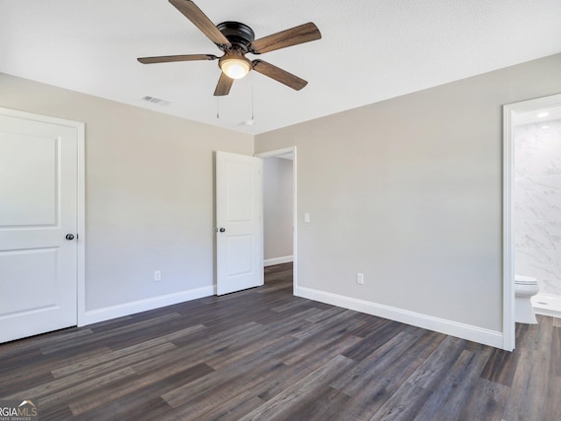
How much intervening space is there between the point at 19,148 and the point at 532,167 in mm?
5933

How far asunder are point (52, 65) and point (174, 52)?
3.73 feet

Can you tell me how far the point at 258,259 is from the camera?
4.67 metres

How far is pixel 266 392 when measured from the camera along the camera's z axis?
1.96 m

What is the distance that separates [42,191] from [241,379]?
8.55ft

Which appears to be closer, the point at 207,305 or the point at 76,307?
the point at 76,307

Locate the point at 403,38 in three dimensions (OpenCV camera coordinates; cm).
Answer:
(90, -125, 207)

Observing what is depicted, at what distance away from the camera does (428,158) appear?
2.94 m

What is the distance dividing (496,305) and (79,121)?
447 cm

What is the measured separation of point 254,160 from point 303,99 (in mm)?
1577

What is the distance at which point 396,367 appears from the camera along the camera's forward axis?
7.36 ft

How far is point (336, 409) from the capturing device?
178 cm

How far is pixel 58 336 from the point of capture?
9.46 ft

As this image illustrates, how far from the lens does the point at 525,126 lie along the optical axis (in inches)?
150

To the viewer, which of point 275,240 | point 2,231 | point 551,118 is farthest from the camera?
point 275,240

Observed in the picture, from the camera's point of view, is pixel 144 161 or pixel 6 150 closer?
pixel 6 150

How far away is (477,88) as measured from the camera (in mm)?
2629

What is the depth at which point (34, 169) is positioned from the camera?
2881mm

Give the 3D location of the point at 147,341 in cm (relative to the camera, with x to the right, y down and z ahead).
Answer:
(-124, 123, 276)

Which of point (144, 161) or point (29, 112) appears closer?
point (29, 112)

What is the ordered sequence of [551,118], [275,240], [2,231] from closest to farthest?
[2,231] → [551,118] → [275,240]

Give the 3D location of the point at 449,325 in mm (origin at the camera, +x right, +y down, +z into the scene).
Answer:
(1663, 1135, 2792)

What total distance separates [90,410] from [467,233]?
10.6ft
